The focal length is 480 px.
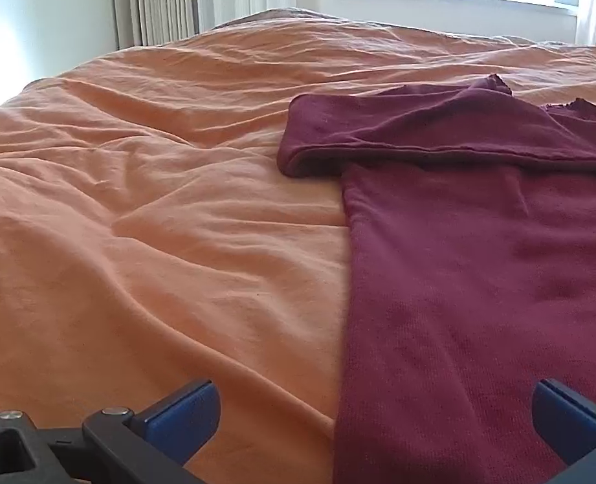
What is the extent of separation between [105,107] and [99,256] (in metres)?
0.368

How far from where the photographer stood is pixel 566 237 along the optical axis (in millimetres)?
276

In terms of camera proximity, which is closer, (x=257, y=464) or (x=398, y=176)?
(x=257, y=464)

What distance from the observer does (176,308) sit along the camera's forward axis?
210 mm

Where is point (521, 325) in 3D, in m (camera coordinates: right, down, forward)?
(0.098, 0.037, 0.196)

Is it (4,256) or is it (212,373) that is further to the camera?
(4,256)

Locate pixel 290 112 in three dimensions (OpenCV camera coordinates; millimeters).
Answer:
(-9, -119, 438)

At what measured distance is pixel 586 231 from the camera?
0.284 metres

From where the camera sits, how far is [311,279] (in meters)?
0.234

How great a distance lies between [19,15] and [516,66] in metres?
2.116

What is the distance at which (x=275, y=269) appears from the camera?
244mm

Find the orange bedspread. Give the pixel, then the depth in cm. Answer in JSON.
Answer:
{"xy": [110, 208], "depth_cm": 36.4}

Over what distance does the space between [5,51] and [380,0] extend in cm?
198.0

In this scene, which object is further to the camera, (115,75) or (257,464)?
(115,75)

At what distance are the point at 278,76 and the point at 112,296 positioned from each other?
47.6 cm

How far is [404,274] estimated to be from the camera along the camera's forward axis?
0.765 ft

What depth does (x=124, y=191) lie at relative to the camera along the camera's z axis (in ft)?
1.233

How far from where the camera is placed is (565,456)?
0.334 feet
